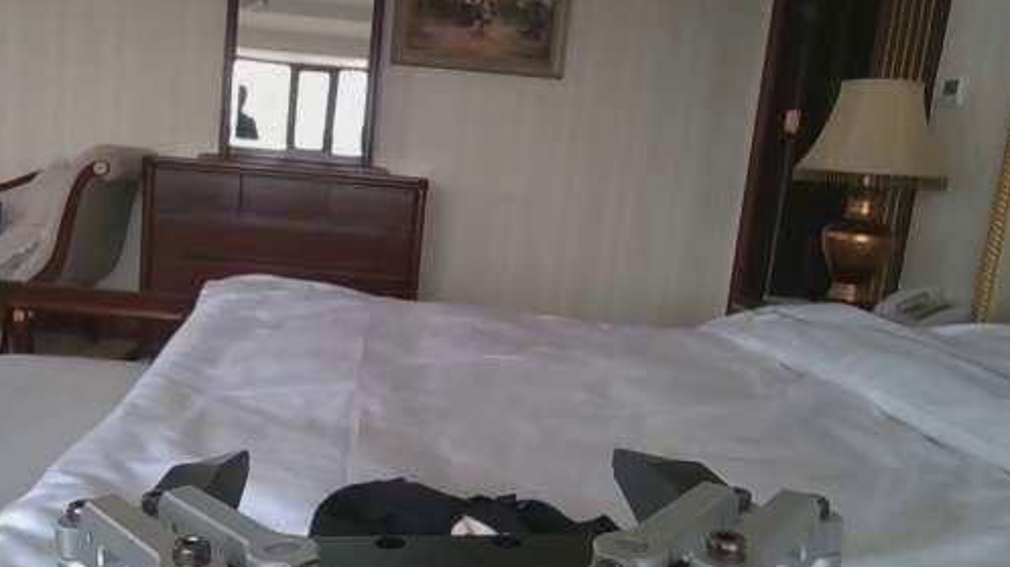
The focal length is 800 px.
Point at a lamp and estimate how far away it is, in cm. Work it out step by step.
Location: (876, 145)
Endpoints: (825, 259), (921, 84)
Apparent size = √((921 − 825)² + (259 − 84)²) = 200 px
Physical size ≈ 59.5 cm
Distance from the camera = focal length × physical size ÷ apparent size = 800 × 59.5 ÷ 200 = 238.0 cm
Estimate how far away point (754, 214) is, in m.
3.732
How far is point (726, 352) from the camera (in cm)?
161.0
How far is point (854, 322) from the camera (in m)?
1.658
